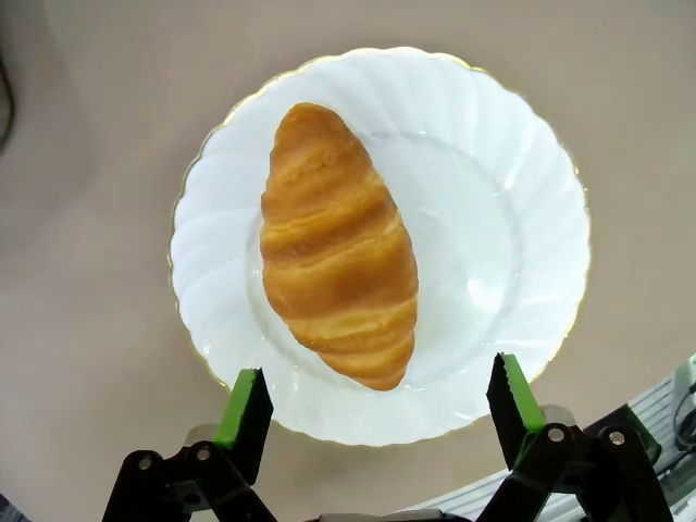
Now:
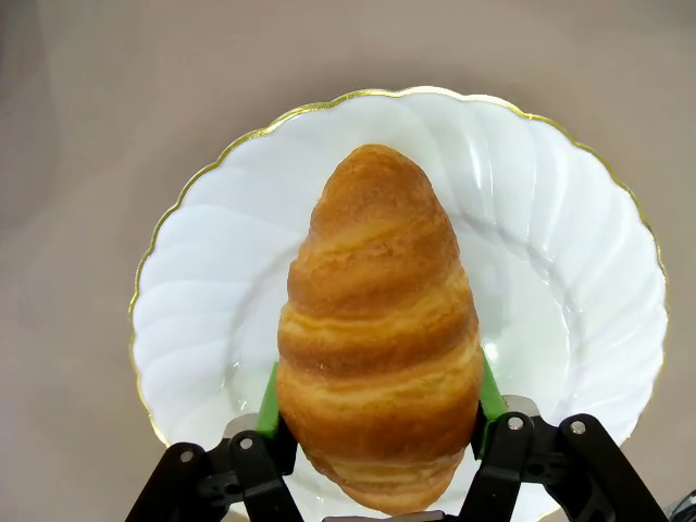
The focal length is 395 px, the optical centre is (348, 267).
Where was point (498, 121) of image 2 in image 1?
[413, 64]
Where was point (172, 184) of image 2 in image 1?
[189, 148]
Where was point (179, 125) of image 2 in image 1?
[189, 104]
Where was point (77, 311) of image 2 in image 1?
[117, 268]
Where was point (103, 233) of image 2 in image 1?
[136, 196]
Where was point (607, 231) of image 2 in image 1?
[513, 129]
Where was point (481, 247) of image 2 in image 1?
[418, 153]
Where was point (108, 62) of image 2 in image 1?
[124, 67]
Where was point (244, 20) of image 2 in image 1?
[226, 23]
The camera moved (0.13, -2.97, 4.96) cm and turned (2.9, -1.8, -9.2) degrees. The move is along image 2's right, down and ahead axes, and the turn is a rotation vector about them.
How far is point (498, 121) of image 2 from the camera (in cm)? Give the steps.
Same point in image 1: (413, 64)
Lens distortion: too large to triangulate
Depth by eye ≈ 10.5 cm
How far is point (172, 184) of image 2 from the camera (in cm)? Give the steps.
Same point in image 1: (189, 148)
Lens distortion: too large to triangulate
Depth by eye ≈ 13.1 cm
